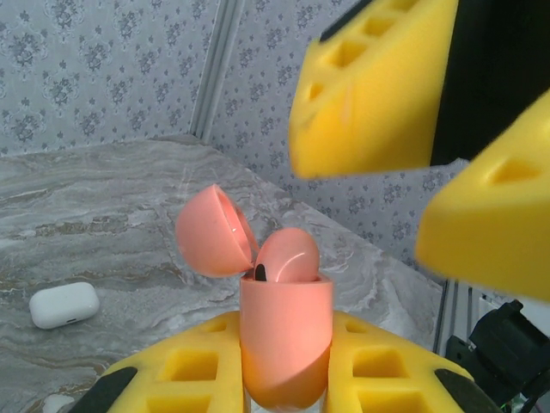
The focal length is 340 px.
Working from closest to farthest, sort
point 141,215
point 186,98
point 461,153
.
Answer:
point 461,153, point 141,215, point 186,98

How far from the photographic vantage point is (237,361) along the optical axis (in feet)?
0.212

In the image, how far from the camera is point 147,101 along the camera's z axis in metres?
0.761

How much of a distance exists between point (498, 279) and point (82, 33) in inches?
27.89

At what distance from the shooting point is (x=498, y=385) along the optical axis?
40.0 centimetres

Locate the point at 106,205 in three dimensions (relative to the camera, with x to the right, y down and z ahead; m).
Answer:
(-0.270, -0.003, 0.526)

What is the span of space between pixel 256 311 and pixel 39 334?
0.360 m

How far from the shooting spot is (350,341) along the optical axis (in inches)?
2.82

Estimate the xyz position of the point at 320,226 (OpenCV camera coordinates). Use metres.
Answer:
(0.088, 0.041, 0.710)

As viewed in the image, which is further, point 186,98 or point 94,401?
point 186,98

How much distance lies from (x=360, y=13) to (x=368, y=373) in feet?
0.307

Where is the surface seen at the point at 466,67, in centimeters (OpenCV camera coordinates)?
(5.8, -4.3, 10.3)

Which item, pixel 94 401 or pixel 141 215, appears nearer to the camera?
pixel 94 401

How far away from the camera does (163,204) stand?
582 mm

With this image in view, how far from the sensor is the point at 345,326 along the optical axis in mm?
79

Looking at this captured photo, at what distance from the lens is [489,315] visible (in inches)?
15.66

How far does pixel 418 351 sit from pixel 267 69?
0.830 meters

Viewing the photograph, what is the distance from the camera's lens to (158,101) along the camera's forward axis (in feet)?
2.579

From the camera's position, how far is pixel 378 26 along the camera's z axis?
90mm

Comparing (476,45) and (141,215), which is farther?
(141,215)

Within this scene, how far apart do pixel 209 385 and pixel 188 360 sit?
13 millimetres

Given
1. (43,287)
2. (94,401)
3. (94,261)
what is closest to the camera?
(94,401)

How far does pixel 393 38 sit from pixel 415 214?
2.315ft
